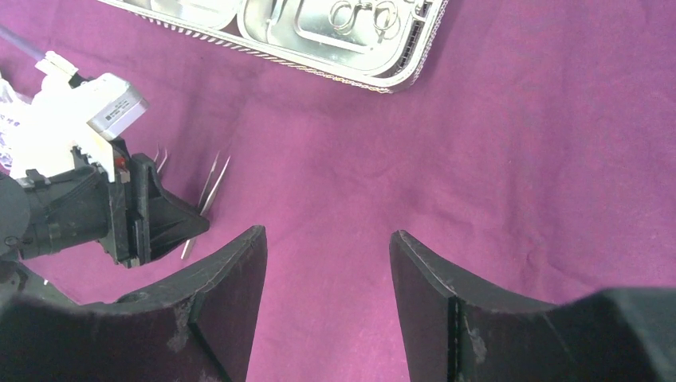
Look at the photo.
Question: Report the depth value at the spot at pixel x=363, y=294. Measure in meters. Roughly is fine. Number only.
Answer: 0.34

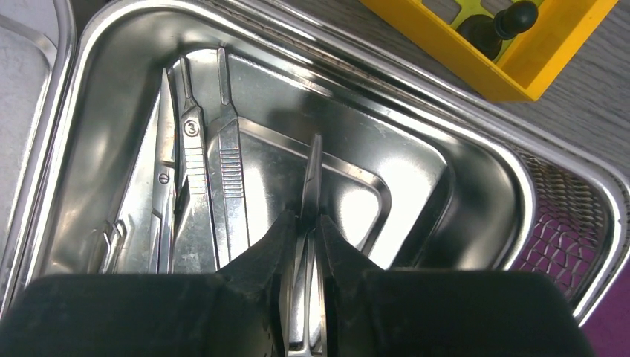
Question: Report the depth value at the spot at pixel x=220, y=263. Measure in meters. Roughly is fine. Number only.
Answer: 0.15

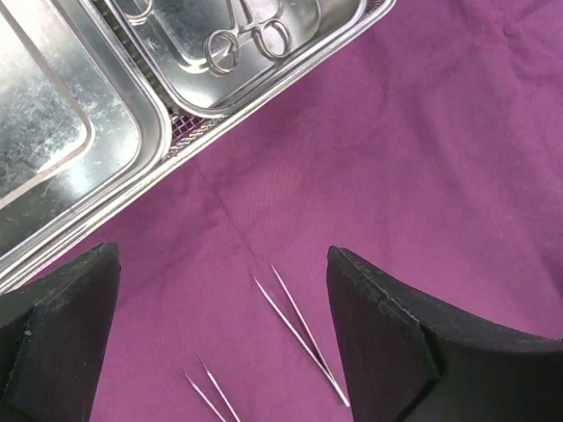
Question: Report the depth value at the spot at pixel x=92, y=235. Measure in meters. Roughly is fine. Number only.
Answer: 0.27

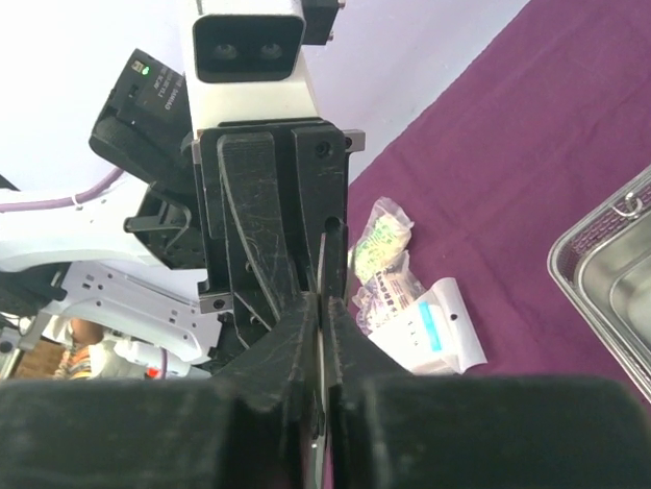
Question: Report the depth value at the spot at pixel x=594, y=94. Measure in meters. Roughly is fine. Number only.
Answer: 0.47

